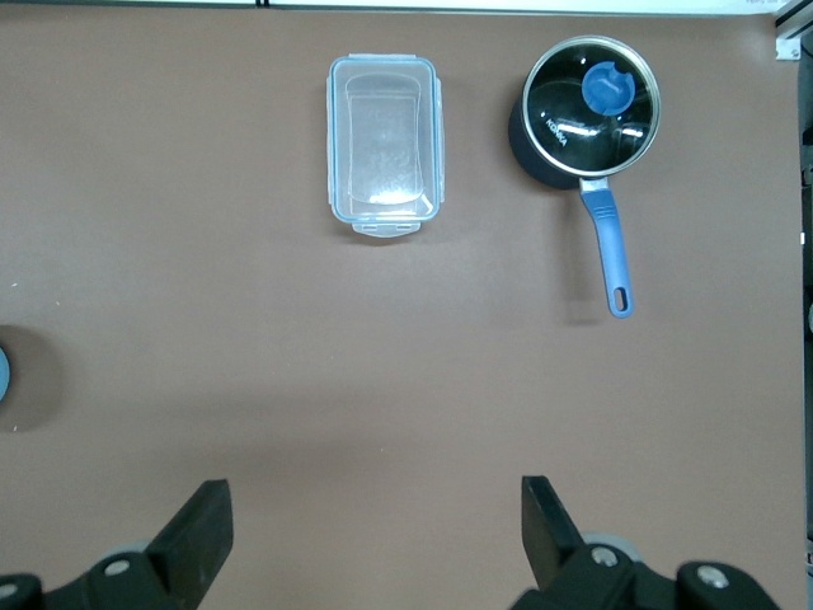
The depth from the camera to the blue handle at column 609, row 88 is 59.3 centimeters.
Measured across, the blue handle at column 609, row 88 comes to 6.2 centimeters.
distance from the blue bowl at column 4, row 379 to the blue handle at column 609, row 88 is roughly 83.2 centimeters
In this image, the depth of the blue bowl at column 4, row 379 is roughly 61.2 centimeters.
